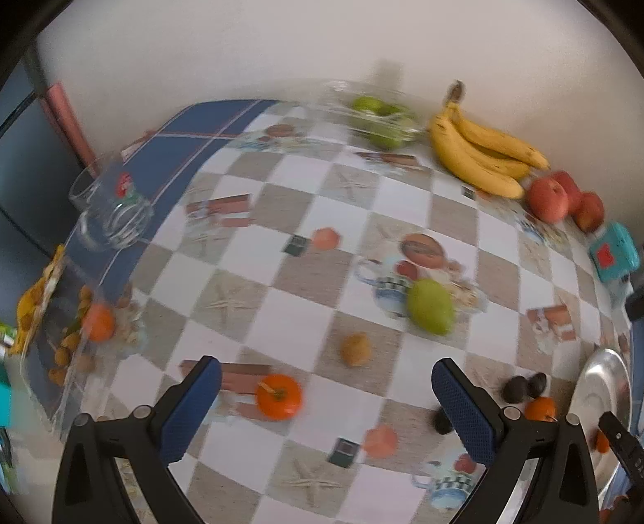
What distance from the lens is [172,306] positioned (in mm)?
230

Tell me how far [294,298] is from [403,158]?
25.5cm

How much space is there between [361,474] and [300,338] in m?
0.132

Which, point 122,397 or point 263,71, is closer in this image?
point 122,397

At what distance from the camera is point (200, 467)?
0.494 ft

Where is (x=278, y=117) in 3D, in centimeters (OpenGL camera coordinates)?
(-7.9, 26.4, -40.1)

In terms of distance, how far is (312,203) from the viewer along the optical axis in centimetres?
28.6

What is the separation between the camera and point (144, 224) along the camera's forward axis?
286mm

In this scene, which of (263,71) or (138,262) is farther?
(263,71)

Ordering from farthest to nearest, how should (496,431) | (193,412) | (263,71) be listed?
(263,71) → (193,412) → (496,431)

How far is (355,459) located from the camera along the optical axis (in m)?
0.158

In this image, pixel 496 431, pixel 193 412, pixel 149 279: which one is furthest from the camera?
pixel 149 279

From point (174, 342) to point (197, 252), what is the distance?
0.337ft

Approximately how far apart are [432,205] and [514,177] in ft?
0.568

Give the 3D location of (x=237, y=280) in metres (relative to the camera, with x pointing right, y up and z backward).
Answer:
(-0.084, -0.017, -0.243)

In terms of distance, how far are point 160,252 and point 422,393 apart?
12.64 inches

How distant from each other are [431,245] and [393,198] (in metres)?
0.073

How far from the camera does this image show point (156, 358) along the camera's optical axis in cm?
20.2

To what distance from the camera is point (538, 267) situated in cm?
24.0

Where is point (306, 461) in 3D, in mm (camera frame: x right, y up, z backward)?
(-13, -160, -158)

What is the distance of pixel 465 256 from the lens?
0.819ft

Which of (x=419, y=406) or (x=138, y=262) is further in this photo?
(x=138, y=262)

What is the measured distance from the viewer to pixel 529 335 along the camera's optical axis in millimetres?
200
